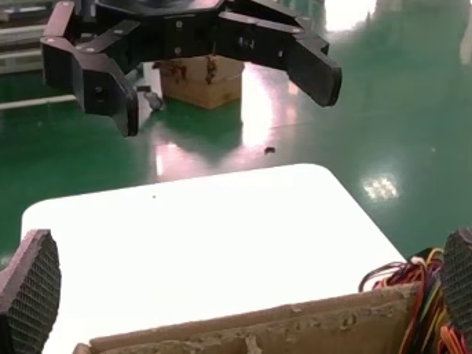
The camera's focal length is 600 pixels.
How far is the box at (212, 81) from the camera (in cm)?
344.4
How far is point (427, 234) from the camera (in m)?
2.278
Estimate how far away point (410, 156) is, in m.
2.777
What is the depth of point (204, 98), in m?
3.251
